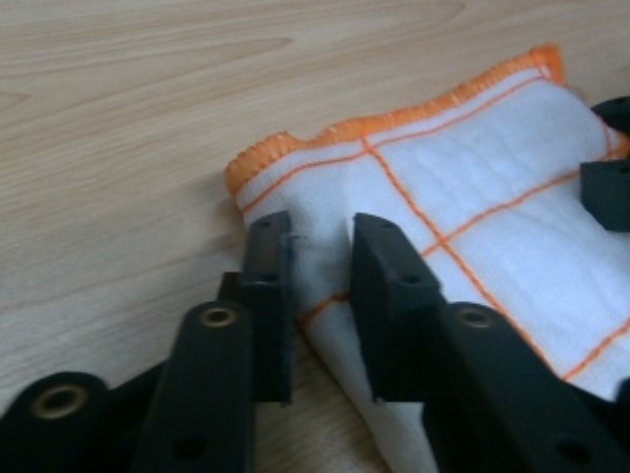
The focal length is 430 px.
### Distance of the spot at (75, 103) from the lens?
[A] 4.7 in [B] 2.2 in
[A] 4.7 in

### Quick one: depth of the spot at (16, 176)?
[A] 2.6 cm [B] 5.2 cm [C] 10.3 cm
[C] 10.3 cm

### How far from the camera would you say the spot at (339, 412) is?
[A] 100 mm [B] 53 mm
[A] 100 mm

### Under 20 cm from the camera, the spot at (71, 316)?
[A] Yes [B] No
[A] Yes

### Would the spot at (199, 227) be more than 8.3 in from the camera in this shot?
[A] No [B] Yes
[A] No

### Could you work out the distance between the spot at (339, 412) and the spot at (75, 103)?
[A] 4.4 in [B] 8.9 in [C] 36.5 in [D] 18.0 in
[A] 4.4 in

